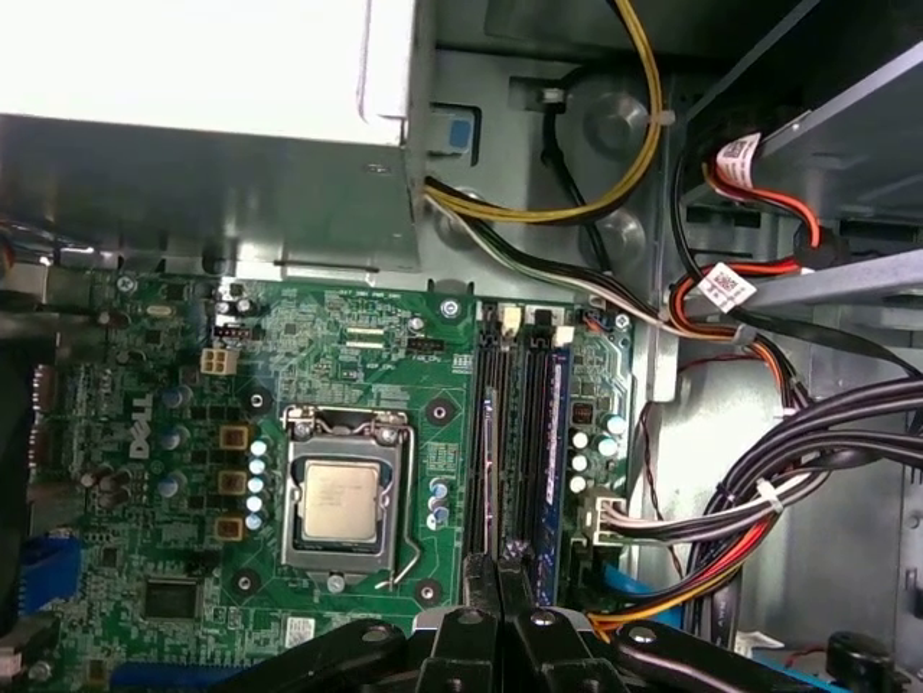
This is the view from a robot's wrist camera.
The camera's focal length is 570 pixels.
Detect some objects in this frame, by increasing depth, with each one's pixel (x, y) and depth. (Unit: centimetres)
black cable bundle: [812, 442]; 18.6 cm
red orange cable: [7, 256]; 18.6 cm
red orange cable: [713, 175]; 20.1 cm
yellow cable: [599, 621]; 20.6 cm
red orange cable: [677, 311]; 22.2 cm
green motherboard: [264, 469]; 23.4 cm

